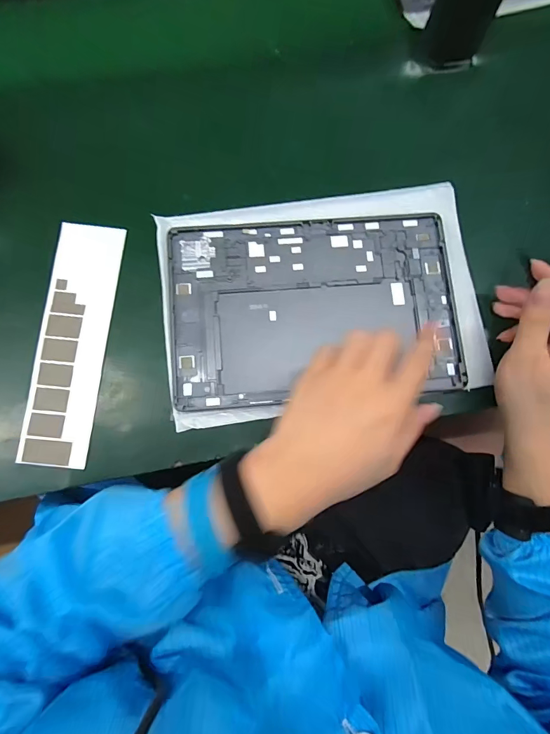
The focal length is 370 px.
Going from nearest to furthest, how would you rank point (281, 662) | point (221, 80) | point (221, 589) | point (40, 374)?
point (281, 662) → point (221, 589) → point (40, 374) → point (221, 80)

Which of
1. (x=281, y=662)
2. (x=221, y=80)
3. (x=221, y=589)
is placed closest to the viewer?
(x=281, y=662)

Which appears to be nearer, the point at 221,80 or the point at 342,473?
the point at 342,473

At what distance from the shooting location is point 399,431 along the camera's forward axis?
252 mm

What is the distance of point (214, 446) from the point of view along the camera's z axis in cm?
31.7

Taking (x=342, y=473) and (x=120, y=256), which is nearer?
(x=342, y=473)

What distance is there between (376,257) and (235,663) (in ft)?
1.093

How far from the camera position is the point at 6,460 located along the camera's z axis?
316 millimetres

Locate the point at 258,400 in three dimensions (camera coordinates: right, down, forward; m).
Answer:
(-0.014, 0.028, 0.318)

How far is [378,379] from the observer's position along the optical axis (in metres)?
0.247

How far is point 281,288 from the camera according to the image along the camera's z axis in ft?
1.126

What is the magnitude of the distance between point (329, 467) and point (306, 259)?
0.642 ft

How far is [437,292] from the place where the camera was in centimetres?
34.8

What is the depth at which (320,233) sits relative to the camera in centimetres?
35.0

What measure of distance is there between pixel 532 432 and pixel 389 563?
0.221 meters

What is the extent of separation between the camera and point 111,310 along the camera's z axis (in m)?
0.339

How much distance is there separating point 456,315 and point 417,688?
0.275m

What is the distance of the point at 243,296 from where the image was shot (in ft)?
1.116

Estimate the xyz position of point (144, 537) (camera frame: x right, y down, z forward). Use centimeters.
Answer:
(-8.1, 10.6, 23.2)

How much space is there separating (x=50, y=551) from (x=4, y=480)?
116mm

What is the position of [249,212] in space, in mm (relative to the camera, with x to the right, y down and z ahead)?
(-24, -145, 353)

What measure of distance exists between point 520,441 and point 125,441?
32.5 cm

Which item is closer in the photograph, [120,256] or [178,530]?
[178,530]
